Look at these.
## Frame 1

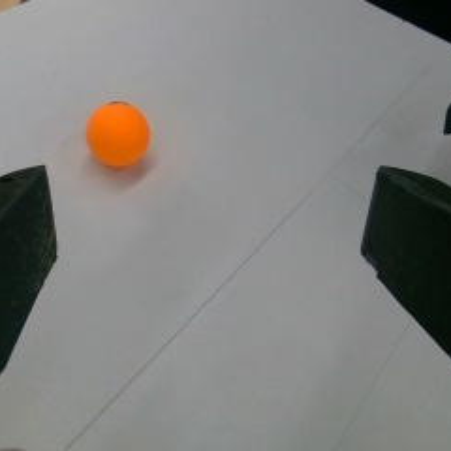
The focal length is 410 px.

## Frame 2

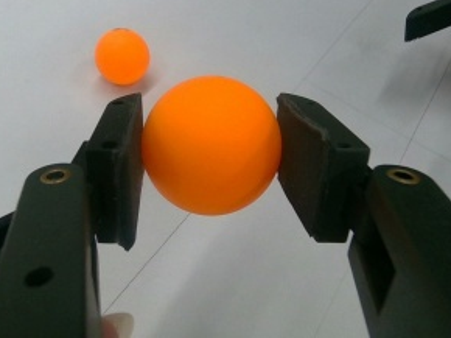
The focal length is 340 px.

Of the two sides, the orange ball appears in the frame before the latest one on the left.
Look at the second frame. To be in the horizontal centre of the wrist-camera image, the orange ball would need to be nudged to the right.
